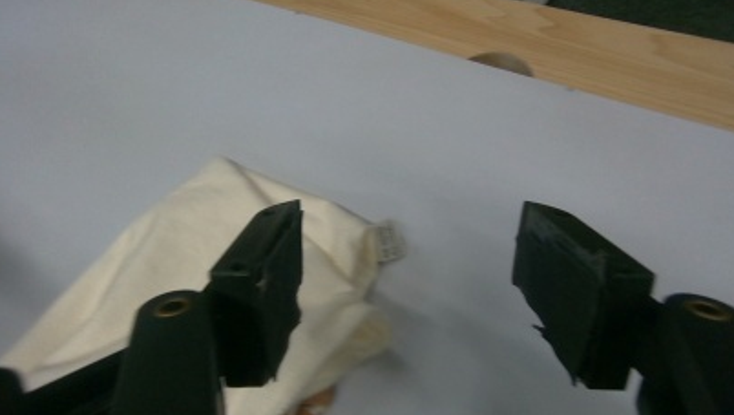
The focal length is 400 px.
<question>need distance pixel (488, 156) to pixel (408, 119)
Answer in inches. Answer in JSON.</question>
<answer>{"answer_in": 2.0}</answer>
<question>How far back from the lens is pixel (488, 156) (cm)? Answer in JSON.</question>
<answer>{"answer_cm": 20.9}</answer>
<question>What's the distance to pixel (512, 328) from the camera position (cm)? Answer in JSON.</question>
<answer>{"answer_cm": 16.3}</answer>
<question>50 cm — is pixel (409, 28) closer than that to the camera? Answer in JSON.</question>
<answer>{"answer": true}</answer>
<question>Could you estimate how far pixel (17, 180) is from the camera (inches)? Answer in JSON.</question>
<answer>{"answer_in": 9.6}</answer>
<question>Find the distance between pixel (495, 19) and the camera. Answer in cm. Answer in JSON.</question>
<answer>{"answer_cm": 29.7}</answer>
